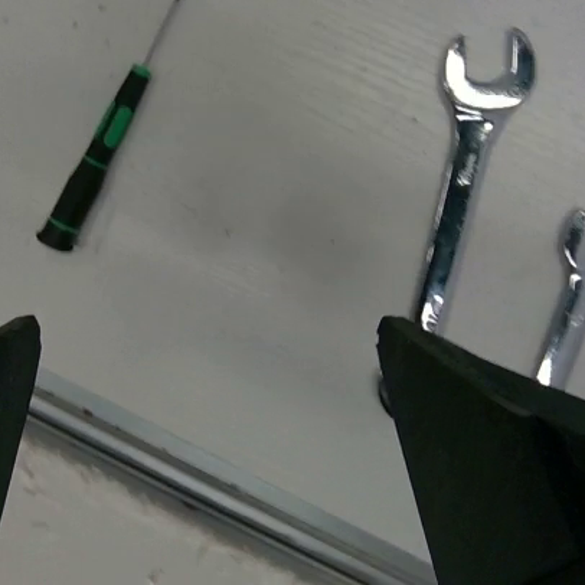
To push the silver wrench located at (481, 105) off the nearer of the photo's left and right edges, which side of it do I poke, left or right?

left

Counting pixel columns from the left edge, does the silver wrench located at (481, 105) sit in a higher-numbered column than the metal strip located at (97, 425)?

yes

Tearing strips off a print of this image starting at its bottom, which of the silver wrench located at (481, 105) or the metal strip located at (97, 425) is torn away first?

the metal strip

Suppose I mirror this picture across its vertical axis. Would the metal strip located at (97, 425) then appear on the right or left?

right

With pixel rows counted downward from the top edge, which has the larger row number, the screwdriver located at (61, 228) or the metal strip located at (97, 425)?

the metal strip

